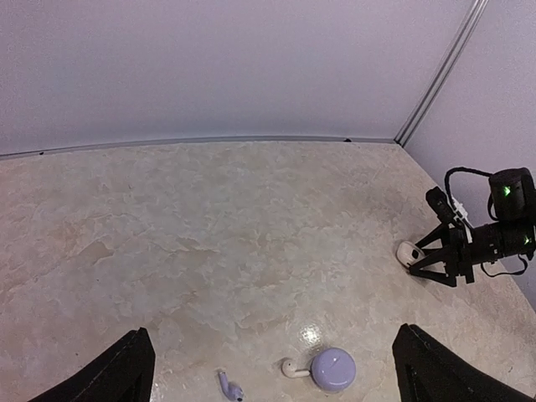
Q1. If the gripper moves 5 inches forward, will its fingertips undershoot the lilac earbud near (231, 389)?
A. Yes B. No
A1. B

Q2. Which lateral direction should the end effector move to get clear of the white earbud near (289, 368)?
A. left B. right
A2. A

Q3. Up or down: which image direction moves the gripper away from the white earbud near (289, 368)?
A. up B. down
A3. A

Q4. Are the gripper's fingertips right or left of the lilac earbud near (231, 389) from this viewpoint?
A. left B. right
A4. B

